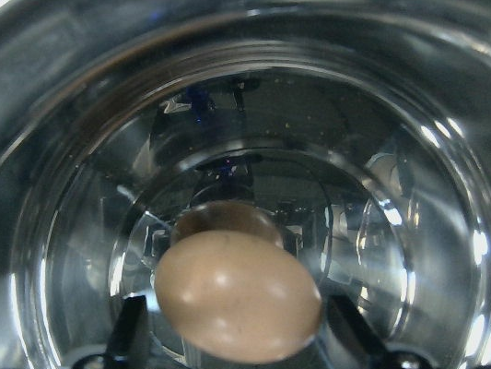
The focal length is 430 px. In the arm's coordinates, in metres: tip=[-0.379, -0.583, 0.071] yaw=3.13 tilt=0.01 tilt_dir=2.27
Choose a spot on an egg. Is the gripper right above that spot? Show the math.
Egg: at (238, 295)
Going straight down, the gripper lands at: (236, 316)
Gap right in the image ≈ -0.001 m
Gap up in the image ≈ 0.019 m
Image right, in the arm's axes = (cos(yaw), sin(yaw)) = (cos(3.13), sin(3.13)) = (-1.000, 0.012)
Image up, in the arm's axes = (-sin(yaw), cos(yaw)) = (-0.012, -1.000)
Move = gap right × image right + gap up × image up = -0.001 × (-1.000, 0.012) + 0.019 × (-0.012, -1.000) = (0.001, -0.019) m
New position = tip + move = (-0.379, -0.583) + (0.001, -0.019) = (-0.378, -0.602) m
Distance to move = √(0.001² + (-0.019)²) = 0.019 m
Lined up (within 0.02 m)? 0.019 < 0.02, so yes
